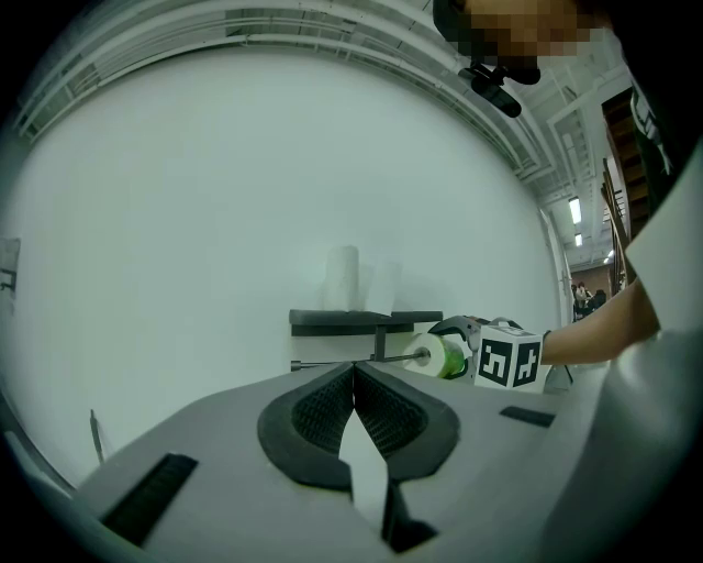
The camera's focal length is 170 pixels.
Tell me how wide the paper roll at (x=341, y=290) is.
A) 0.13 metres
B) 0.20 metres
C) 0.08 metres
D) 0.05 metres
D
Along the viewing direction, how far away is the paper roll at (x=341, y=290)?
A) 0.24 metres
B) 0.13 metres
A
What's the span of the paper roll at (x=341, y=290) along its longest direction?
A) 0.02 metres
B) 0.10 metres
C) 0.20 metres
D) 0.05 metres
B
